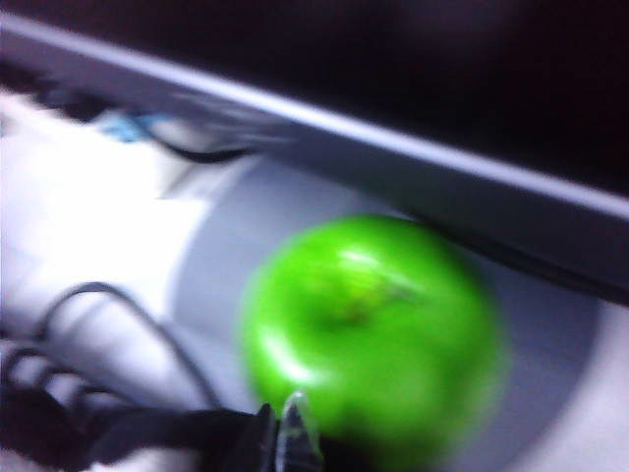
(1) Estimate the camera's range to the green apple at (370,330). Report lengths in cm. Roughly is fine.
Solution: 12 cm
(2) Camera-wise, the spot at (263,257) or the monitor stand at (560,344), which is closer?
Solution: the monitor stand at (560,344)
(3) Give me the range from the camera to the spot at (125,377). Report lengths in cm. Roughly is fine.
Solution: 21 cm
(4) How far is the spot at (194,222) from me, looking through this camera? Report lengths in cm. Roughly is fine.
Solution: 26 cm
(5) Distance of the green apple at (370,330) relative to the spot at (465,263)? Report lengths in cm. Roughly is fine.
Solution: 4 cm
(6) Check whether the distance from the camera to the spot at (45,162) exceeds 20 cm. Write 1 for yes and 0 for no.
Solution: 1
